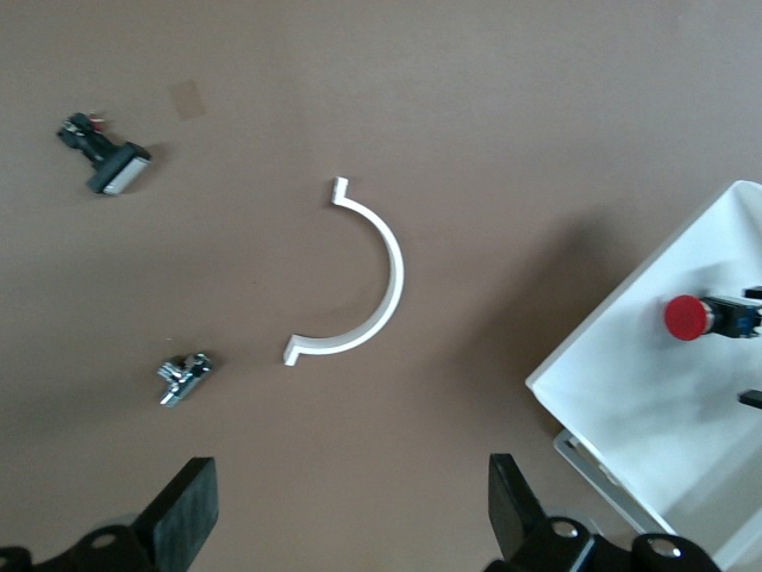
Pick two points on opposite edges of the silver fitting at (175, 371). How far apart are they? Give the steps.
Real size ≈ 3.5 cm
Opposite edges: (166, 362), (192, 388)
Size in pixels = √((192 − 166)² + (388 − 362)²) = 37 px
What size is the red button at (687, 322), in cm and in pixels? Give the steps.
Real size ≈ 3.7 cm
Opposite edges: (687, 296), (687, 340)
Size in pixels = 340 − 296 = 44 px
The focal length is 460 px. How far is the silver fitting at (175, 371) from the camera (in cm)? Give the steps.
Distance from the camera = focal length × real size ÷ size in pixels = 460 × 3.5 ÷ 37 = 43.5 cm
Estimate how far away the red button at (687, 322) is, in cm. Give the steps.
Distance from the camera = focal length × real size ÷ size in pixels = 460 × 3.7 ÷ 44 = 38.7 cm
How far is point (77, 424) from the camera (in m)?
0.446
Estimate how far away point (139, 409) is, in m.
0.456
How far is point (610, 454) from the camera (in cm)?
42.8
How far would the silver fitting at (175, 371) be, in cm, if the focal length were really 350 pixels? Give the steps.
Distance from the camera = focal length × real size ÷ size in pixels = 350 × 3.5 ÷ 37 = 33.1 cm
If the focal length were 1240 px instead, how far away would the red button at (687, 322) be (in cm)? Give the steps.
Distance from the camera = focal length × real size ÷ size in pixels = 1240 × 3.7 ÷ 44 = 104.3 cm
